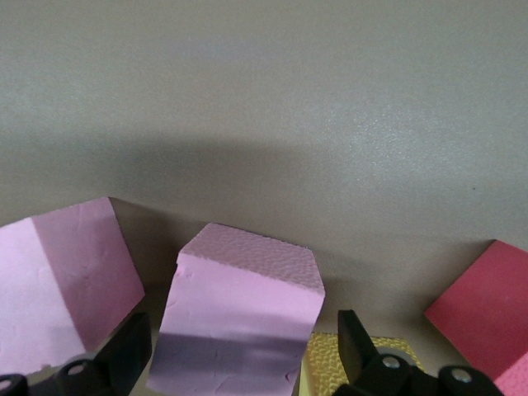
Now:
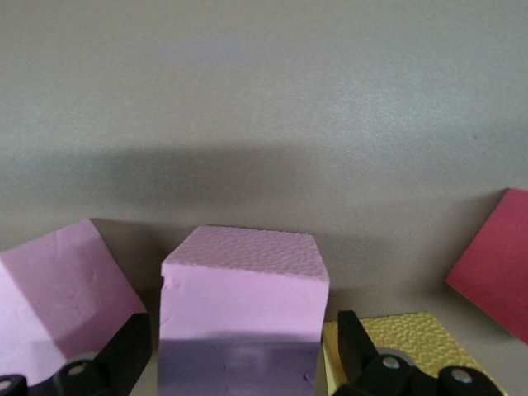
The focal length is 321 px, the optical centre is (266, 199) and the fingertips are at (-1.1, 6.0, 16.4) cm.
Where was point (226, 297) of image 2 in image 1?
[231, 293]
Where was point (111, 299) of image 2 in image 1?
[117, 276]
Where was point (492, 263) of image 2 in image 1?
[471, 304]
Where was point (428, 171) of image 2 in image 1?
[427, 211]
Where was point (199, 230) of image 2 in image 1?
[209, 227]
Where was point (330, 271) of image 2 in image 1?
[325, 286]
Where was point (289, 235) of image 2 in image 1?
[290, 246]
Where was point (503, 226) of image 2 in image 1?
[485, 273]
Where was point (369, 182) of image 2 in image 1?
[371, 211]
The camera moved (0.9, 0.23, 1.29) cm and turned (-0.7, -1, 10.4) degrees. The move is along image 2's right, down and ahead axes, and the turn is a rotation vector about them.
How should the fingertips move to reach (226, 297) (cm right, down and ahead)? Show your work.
Same point in image 1: (231, 293)
Lens distortion: small
With the camera's turn undone = (231, 293) rotated by (0.7, 1, -10.4) degrees = (254, 293)
Disparity in x = 254 - 226 = 28 px
Pixels from centre = 254 - 266 = -12 px
Depth = (focal length · move right - pixels from centre · move ahead) / disparity = (321 · 0.9 - (-12) · 1.29) / 28 = (288.9 - (-15.48)) / 28 = 304.38 / 28 = 10.9 cm
Right of the camera = (x - centre x) · depth / focal length = (226 - 266) · 10.9 / 321 = -1.4 cm
Down from the camera = (y - centre y) · depth / focal length = (297 - 199) · 10.9 / 321 = 3.3 cm
From the fingertips = (right, down, depth) - fingertips = (-1.4, 3.3, 10.9) - (-1.1, 6.0, 16.4) = (-0.3, -2.7, -5.5) cm
Between the fingers? no
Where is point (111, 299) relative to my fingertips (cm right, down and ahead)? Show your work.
Same point in image 1: (117, 276)
Lens distortion: small
With the camera's turn undone = (117, 276) rotated by (0.7, 1, -10.4) degrees = (140, 296)
Disparity in x = 140 - 111 = 29 px
Pixels from centre = 140 - 266 = -126 px
Depth = (focal length · move right - pixels from centre · move ahead) / disparity = (321 · 0.9 - (-126) · 1.29) / 29 = (288.9 - (-162.54)) / 29 = 451.44 / 29 = 15.6 cm
Right of the camera = (x - centre x) · depth / focal length = (111 - 266) · 15.6 / 321 = -7.5 cm
Down from the camera = (y - centre y) · depth / focal length = (299 - 199) · 15.6 / 321 = 4.9 cm
From the fingertips = (right, down, depth) - fingertips = (-7.5, 4.9, 15.6) - (-1.1, 6.0, 16.4) = (-6.4, -1.1, -0.8) cm
Between the fingers? no
